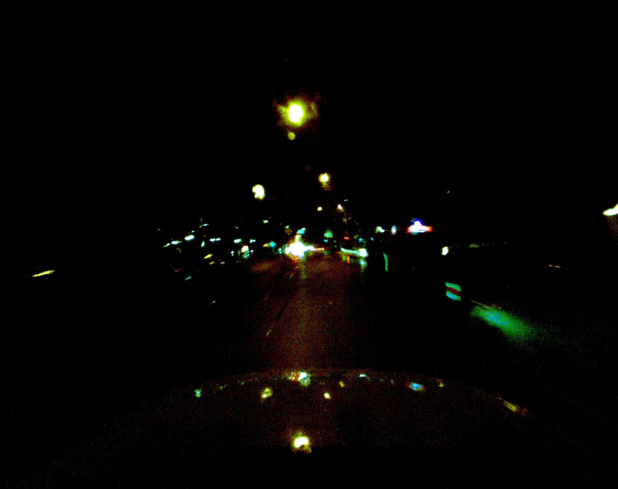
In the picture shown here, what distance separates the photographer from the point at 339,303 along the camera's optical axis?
336 inches

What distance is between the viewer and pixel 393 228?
3996cm

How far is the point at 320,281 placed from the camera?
13.6 meters

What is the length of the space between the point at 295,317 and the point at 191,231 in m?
57.8

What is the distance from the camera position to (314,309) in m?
7.85

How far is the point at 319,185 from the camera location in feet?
153

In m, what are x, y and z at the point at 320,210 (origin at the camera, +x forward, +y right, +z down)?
(54.75, 1.87, -5.48)

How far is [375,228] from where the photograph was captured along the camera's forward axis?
4201cm

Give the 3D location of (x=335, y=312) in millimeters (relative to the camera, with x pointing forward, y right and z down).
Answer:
(7382, 578, 1474)

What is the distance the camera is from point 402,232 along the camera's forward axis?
32.9 meters

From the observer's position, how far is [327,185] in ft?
134

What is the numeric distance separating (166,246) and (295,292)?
2519 centimetres

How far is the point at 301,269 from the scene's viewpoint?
20556 millimetres

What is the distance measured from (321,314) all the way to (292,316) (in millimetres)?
616

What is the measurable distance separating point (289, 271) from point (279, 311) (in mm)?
11937

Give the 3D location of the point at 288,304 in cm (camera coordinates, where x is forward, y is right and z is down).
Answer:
(849, -51, 150)

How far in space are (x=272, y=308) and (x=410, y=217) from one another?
89.8 feet

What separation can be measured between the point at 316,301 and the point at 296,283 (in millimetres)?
4291
